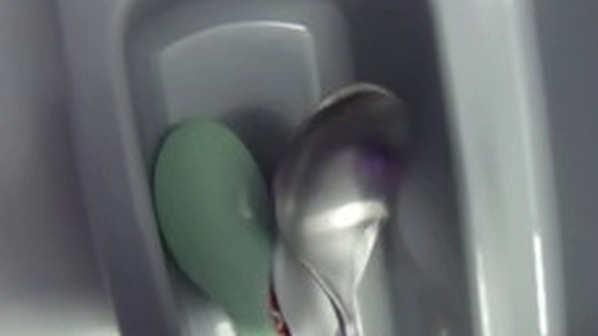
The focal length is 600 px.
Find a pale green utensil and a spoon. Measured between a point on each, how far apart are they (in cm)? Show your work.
Pale green utensil: at (208, 177), depth: about 11.5 cm
Spoon: at (342, 164), depth: about 11.4 cm
Gap in the image plane: about 2.7 cm
Depth gap = 11.5 - 11.4 = 0.1 cm
Straight-line distance = sqrt(gap in the image plane^2 + depth gap^2) = sqrt(2.7^2 + 0.1^2) = 2.7 cm
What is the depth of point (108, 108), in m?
0.091
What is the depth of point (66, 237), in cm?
11.9
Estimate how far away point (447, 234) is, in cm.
12.1
